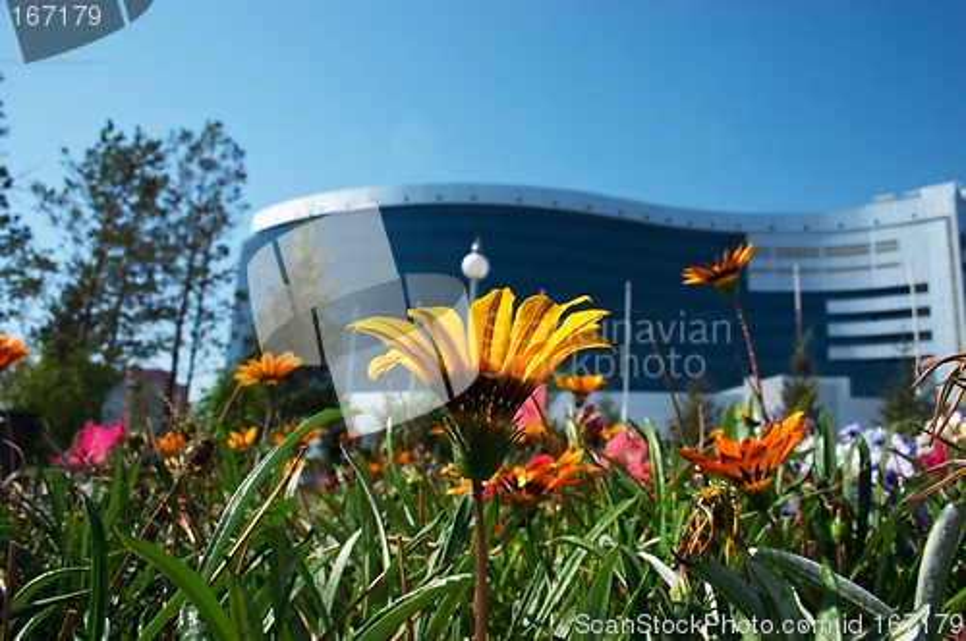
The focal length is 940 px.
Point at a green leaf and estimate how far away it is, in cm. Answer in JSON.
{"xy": [254, 491], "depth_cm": 32.8}
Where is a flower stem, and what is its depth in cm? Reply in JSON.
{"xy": [752, 358], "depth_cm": 50.7}
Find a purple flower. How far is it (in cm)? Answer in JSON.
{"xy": [91, 446], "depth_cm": 60.7}
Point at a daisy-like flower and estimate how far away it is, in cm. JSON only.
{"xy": [483, 363], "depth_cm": 31.0}
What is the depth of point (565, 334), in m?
0.309
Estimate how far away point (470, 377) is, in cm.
31.0
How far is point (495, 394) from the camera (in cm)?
31.0
